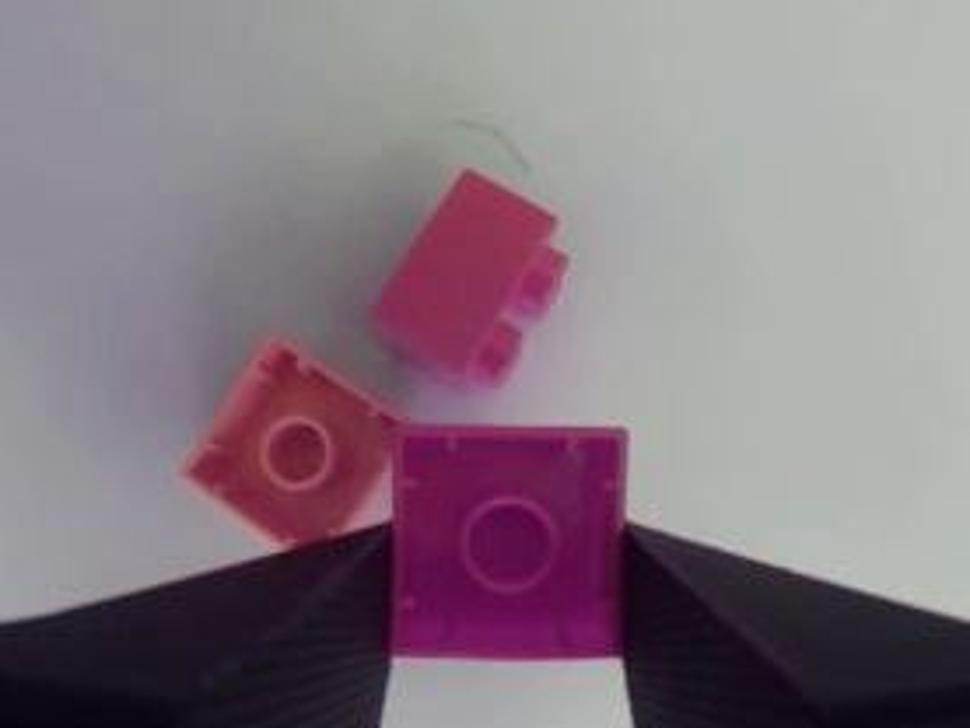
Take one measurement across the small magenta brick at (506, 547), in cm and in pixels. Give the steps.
Actual span ≈ 3.2 cm
Endpoints: (504, 660), (509, 429)
Apparent span = √((509 - 504)² + (660 - 429)²) = 231 px
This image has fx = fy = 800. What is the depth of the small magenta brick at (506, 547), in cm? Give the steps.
Distance from the camera = focal length × actual span / apparent span = 800 × 3.2 / 231 = 11.1 cm
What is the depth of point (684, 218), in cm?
16.8
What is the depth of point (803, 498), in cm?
15.6
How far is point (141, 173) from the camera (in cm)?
16.8
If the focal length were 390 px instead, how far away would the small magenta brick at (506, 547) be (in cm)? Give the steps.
Distance from the camera = focal length × actual span / apparent span = 390 × 3.2 / 231 = 5.4 cm
